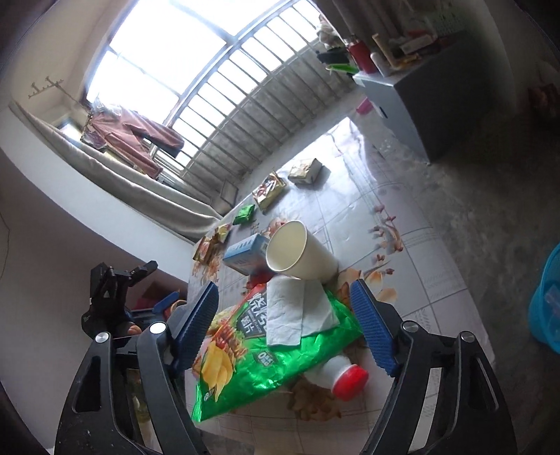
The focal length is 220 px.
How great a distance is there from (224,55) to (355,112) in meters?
1.223

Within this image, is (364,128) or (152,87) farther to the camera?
(152,87)

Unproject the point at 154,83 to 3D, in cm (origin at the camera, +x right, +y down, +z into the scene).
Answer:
(-132.4, -146.4, 145.1)

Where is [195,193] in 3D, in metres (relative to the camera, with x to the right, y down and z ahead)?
(-1.021, -0.414, 2.230)

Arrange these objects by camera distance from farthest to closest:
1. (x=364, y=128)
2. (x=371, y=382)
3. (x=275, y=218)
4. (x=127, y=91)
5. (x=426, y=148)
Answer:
1. (x=127, y=91)
2. (x=364, y=128)
3. (x=426, y=148)
4. (x=275, y=218)
5. (x=371, y=382)

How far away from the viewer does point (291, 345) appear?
20.2 cm

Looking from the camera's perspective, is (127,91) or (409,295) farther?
(127,91)

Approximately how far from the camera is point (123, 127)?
4.202 feet

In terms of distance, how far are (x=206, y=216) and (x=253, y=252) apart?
4.052 feet

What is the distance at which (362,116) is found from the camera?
50.53 inches

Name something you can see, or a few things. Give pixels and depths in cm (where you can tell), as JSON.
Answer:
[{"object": "white napkin", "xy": [298, 311], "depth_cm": 23.6}, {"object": "grey cabinet", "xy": [402, 102], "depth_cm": 57.4}, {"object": "blue basket", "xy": [546, 304]}, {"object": "red cap", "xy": [351, 383], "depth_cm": 16.2}, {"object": "paper cup", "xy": [300, 255]}, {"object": "green chip bag", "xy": [280, 360], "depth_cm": 19.1}]

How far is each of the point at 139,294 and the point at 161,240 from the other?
1.337 feet

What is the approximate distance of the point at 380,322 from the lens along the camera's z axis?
0.078 meters

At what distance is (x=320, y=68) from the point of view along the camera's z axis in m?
1.514

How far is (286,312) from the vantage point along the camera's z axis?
23.9 cm

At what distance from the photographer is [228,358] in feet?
0.692

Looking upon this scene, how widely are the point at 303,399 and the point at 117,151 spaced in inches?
74.92

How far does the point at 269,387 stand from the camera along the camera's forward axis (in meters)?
0.168
